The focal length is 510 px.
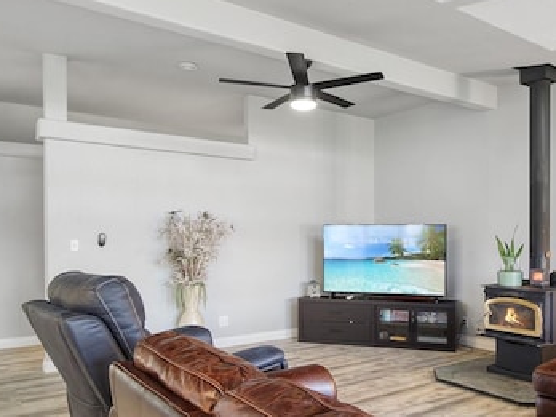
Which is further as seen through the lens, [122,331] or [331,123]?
[331,123]

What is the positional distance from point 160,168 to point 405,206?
9.72ft

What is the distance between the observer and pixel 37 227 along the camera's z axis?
624cm

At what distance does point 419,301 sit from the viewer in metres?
5.39

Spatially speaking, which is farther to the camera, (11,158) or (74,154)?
(11,158)

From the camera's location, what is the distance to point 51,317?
208 cm

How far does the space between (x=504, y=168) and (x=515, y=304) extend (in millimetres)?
1673

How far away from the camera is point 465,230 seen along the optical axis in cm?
554

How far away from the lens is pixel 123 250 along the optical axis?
5.20 meters

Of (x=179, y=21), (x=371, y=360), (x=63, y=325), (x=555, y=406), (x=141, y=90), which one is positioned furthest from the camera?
(x=141, y=90)

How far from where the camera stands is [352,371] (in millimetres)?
4399

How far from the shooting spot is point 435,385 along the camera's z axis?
3.90 metres

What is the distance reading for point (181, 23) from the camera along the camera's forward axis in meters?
3.40

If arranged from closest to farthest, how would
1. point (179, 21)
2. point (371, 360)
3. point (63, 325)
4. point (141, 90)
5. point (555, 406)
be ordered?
1. point (63, 325)
2. point (555, 406)
3. point (179, 21)
4. point (371, 360)
5. point (141, 90)

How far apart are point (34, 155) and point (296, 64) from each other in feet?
12.4

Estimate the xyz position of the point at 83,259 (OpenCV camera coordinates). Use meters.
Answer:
(-1.78, 0.49, 4.94)

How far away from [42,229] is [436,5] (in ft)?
16.6

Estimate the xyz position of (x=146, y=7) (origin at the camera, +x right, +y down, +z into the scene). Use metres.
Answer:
(-0.77, -1.20, 3.27)

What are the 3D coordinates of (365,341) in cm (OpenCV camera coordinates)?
(97, 147, 545)

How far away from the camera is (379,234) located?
5.65 metres

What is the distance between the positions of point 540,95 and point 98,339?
4123 millimetres

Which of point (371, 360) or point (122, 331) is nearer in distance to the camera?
point (122, 331)

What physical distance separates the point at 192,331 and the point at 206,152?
3066mm
